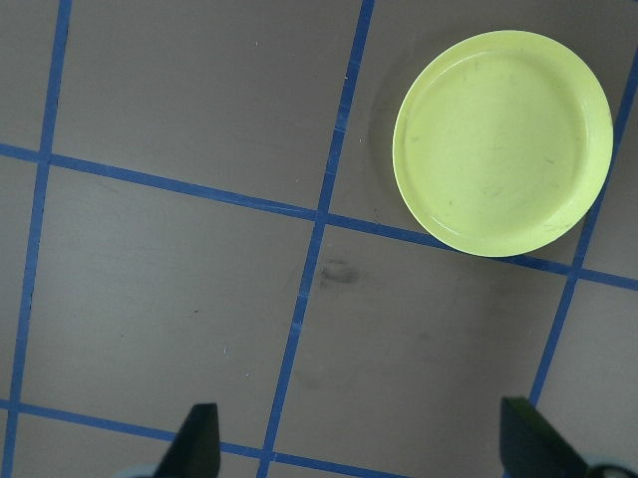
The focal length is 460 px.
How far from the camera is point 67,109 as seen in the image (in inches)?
15.35

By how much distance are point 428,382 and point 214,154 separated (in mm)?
289

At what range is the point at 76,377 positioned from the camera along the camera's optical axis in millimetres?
433

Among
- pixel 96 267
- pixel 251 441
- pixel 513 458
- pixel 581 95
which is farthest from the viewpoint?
pixel 251 441

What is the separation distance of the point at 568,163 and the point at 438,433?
280 millimetres

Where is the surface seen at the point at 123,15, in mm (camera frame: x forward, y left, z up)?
(378, 164, 184)

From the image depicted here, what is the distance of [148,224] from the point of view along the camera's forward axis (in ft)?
1.340

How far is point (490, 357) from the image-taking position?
17.16 inches

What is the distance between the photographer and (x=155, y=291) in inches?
16.51

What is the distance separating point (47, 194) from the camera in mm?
403

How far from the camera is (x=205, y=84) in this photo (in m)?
0.388

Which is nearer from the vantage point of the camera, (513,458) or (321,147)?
(513,458)

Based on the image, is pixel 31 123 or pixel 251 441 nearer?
pixel 31 123

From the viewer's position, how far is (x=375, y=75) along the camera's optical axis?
38.9 centimetres

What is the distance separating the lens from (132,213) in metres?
0.406

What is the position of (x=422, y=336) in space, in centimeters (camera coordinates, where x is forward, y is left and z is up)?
(43.1, -9.3, -9.1)

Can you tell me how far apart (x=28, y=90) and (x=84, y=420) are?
0.306m

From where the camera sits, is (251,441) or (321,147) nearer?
(321,147)

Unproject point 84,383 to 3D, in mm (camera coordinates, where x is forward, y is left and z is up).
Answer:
(435, 226, -138)

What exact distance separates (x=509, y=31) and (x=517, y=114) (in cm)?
6.7

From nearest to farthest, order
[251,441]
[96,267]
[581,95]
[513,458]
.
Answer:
[513,458]
[581,95]
[96,267]
[251,441]

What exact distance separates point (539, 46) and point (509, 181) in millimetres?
111

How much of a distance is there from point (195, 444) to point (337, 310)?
1.015 feet
